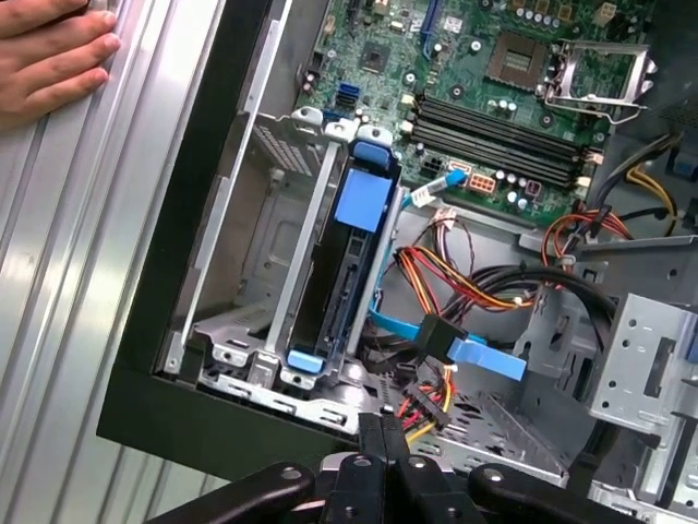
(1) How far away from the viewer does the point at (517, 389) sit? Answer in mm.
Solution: 361 mm
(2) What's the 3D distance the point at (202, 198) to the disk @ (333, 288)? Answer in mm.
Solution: 75 mm
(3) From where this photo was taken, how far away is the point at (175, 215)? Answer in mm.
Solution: 197 mm
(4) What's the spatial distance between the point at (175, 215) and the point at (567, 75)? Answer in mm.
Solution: 318 mm
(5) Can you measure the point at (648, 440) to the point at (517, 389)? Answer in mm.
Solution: 155 mm
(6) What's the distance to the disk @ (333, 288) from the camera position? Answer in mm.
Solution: 216 mm
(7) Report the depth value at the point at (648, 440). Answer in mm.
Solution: 207 mm
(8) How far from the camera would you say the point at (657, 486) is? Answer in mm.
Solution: 204 mm
